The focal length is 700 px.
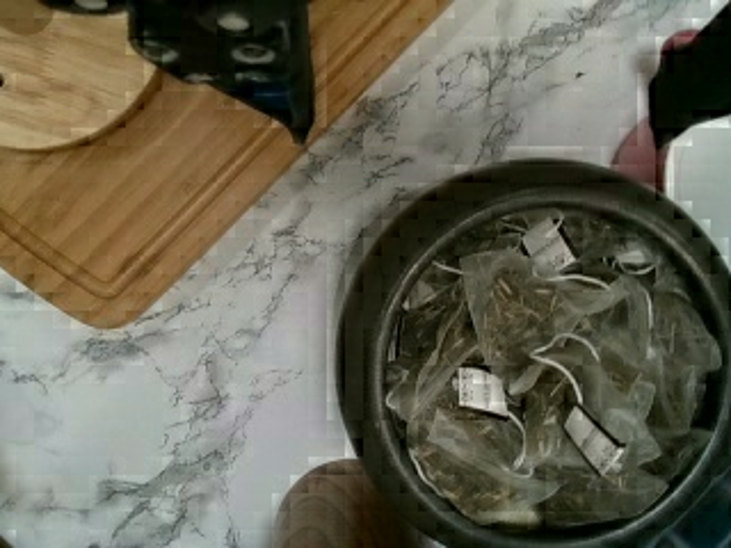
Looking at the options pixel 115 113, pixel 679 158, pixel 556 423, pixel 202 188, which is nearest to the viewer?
pixel 556 423

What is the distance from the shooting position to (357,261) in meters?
0.402

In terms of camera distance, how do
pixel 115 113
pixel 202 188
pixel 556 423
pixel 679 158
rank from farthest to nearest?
1. pixel 202 188
2. pixel 115 113
3. pixel 679 158
4. pixel 556 423

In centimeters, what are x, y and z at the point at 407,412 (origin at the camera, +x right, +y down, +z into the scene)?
(1.5, 4.9, 25.3)

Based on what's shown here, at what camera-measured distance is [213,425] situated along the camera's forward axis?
40.5 centimetres

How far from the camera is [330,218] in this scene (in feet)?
1.307

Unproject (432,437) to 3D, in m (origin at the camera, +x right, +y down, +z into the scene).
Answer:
(0.024, 0.057, 0.248)

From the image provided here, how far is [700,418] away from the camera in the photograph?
268mm

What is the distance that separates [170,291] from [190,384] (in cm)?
5.5

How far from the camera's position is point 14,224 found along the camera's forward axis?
1.229 feet

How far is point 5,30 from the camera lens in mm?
342

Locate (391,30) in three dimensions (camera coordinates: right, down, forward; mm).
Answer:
(14, -132, 381)

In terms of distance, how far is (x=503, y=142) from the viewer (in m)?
0.401

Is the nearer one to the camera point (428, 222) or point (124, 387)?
point (428, 222)

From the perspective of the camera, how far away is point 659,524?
27.2 cm

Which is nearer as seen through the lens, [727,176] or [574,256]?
[574,256]

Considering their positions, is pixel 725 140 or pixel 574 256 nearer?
pixel 574 256

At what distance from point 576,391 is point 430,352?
5.3cm

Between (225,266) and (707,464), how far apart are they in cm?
25.6

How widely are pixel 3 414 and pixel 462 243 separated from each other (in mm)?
292

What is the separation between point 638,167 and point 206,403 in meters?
0.266

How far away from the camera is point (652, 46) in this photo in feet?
1.318

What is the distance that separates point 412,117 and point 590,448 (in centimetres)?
22.5
